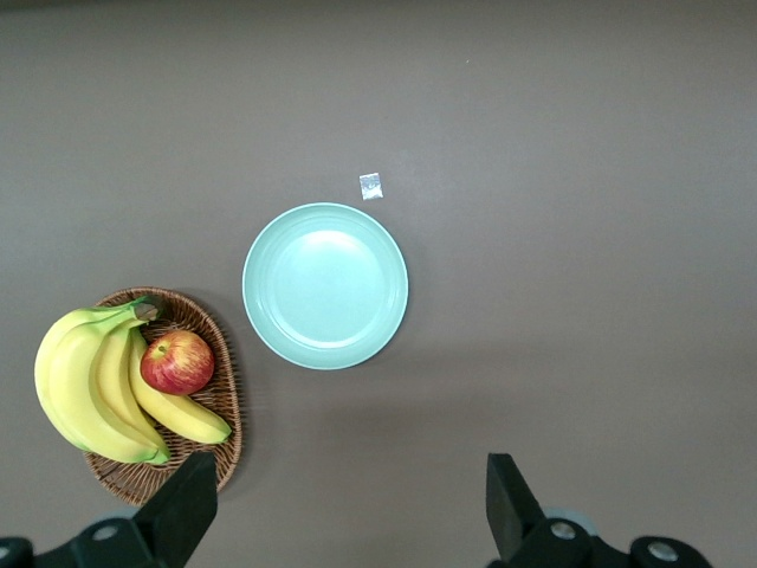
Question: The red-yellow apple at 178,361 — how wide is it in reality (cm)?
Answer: about 7.9 centimetres

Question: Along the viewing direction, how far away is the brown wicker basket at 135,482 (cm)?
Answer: about 58.6 centimetres

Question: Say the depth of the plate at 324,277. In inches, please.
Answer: about 22.0 inches

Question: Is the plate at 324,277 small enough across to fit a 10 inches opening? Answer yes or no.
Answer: yes

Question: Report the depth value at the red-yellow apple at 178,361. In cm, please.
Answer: about 51.3 centimetres

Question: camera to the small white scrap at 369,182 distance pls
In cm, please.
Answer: about 55.5 centimetres

